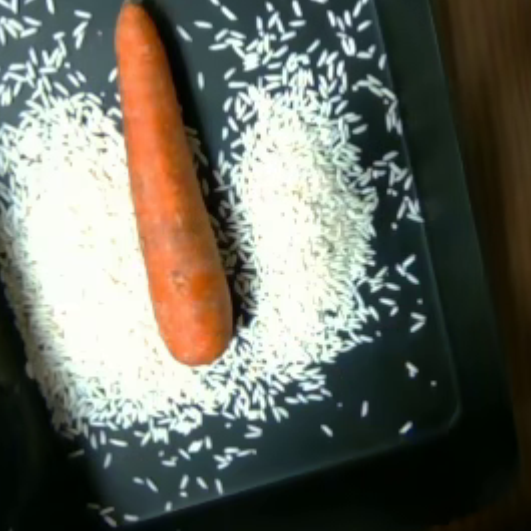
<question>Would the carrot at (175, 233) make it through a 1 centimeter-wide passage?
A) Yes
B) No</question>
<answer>B)</answer>
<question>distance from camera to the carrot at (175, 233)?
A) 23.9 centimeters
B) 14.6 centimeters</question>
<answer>A)</answer>
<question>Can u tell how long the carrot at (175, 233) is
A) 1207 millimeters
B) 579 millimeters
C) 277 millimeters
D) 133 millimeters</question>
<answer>D)</answer>
